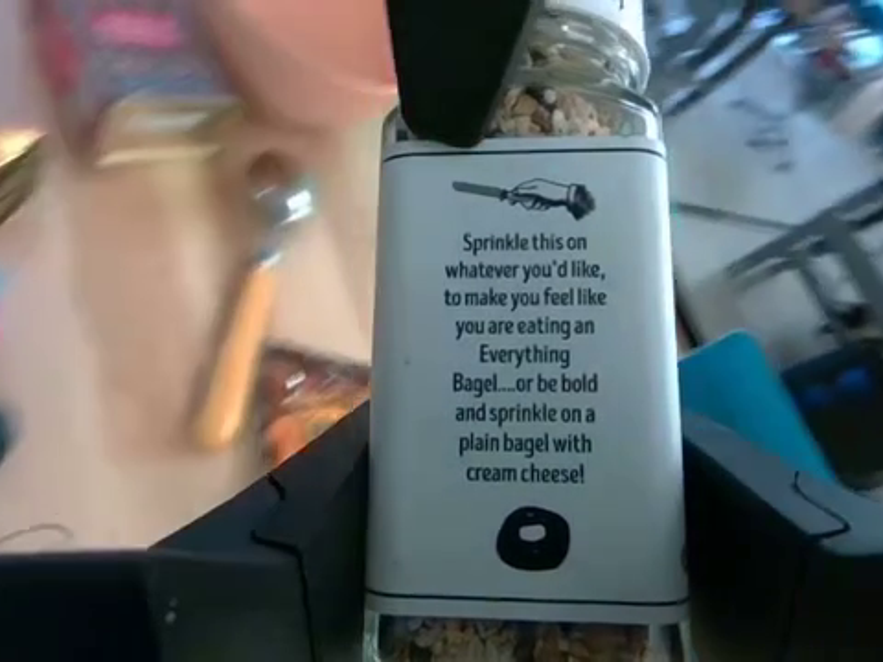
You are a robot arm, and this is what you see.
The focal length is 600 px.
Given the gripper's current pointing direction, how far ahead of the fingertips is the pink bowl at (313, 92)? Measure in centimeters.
Roughly 26.0 centimeters ahead of the tips.
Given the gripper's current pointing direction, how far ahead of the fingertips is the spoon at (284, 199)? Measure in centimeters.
Roughly 25.7 centimeters ahead of the tips.
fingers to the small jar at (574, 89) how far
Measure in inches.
I'd put it at 2.3 inches.
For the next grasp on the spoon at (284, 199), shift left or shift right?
Left, I think.
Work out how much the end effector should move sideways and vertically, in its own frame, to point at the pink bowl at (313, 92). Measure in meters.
Shift 0.097 meters to the left and 0.061 meters up.
